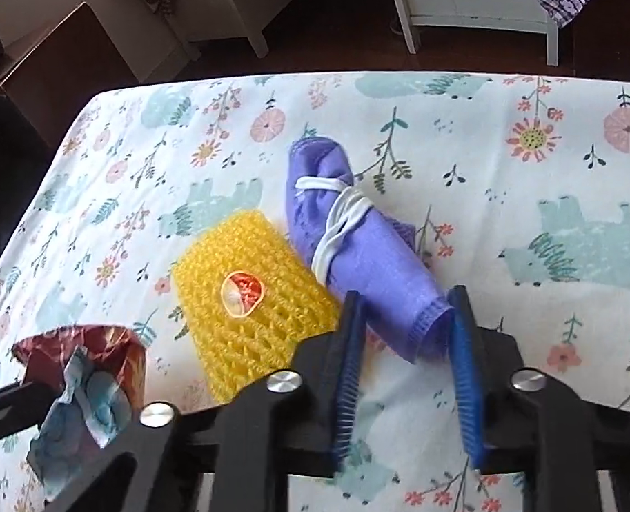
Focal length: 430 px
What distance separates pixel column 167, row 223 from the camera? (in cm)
22.8 cm
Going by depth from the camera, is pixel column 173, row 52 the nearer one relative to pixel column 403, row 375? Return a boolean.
false
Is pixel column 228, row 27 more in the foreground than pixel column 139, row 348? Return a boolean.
false
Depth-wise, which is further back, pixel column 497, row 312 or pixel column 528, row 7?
pixel column 528, row 7
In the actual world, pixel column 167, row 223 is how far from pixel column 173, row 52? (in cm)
142.3 cm
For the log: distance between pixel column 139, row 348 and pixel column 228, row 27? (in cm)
127.6 cm
